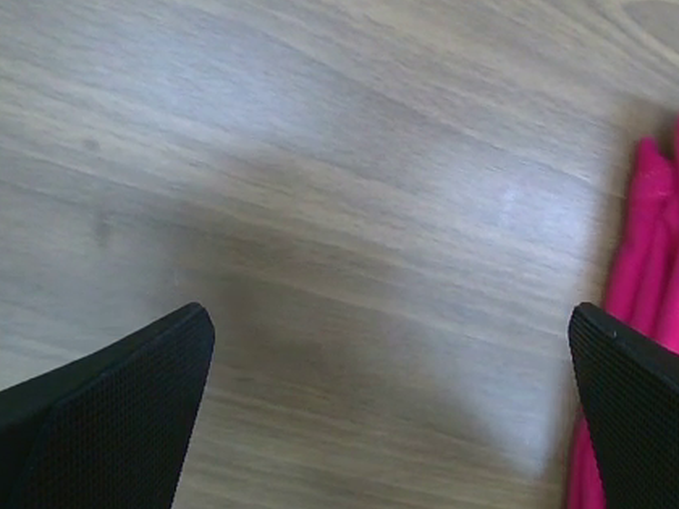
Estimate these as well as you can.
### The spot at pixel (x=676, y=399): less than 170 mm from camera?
yes

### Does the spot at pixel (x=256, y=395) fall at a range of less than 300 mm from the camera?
yes

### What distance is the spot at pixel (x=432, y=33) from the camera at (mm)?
207 mm

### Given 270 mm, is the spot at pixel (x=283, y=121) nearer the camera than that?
yes

